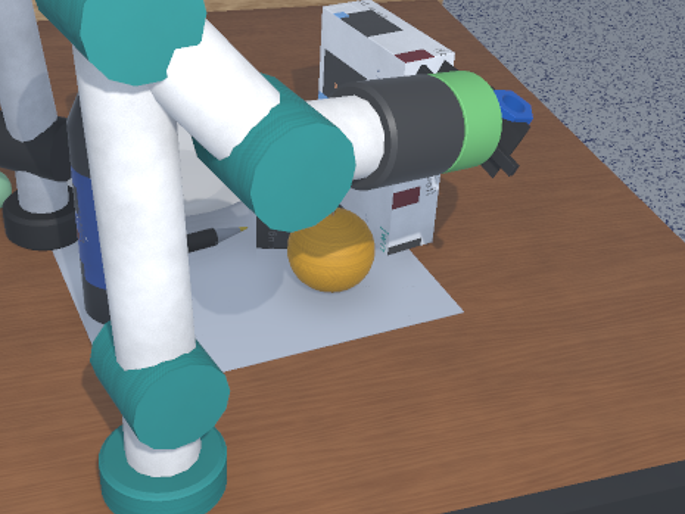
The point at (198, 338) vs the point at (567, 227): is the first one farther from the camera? no
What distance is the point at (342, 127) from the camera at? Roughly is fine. around 66 cm
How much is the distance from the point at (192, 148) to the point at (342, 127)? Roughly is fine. around 61 cm
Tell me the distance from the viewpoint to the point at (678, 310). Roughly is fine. around 104 cm
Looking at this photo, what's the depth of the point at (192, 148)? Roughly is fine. around 124 cm
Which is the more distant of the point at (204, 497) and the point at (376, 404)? the point at (376, 404)
